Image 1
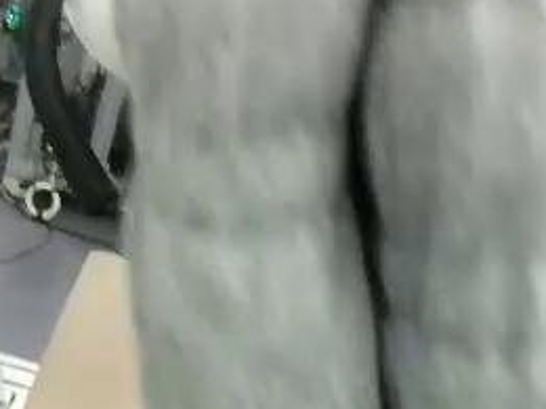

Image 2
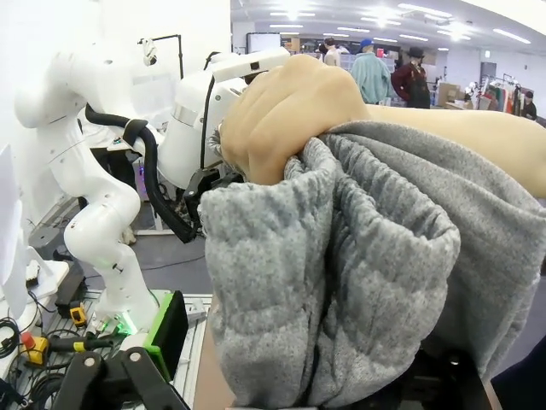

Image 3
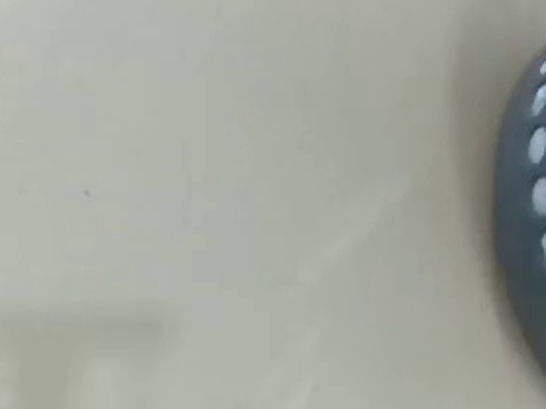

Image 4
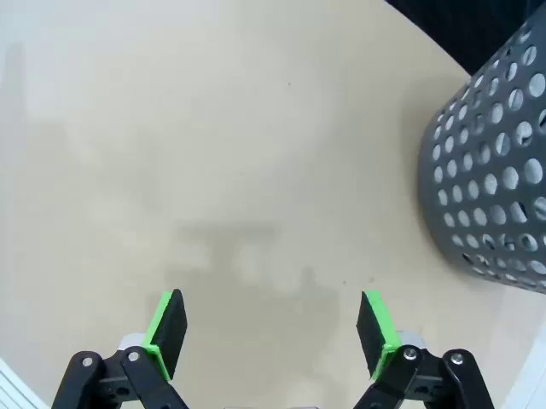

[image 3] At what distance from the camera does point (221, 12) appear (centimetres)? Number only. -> 27.8
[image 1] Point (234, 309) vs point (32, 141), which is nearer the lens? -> point (234, 309)
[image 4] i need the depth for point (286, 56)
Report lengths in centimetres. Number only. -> 27.1
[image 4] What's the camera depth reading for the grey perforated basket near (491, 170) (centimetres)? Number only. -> 16.5
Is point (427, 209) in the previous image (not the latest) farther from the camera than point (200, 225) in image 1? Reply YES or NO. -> YES
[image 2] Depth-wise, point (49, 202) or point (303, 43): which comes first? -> point (49, 202)
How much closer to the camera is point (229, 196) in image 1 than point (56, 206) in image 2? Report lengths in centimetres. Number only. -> 265.8
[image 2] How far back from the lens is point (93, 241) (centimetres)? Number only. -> 59.4
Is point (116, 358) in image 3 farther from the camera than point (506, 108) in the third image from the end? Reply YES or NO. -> NO
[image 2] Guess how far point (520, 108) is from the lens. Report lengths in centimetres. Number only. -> 356.3
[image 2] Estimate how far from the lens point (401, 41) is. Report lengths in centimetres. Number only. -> 534.0
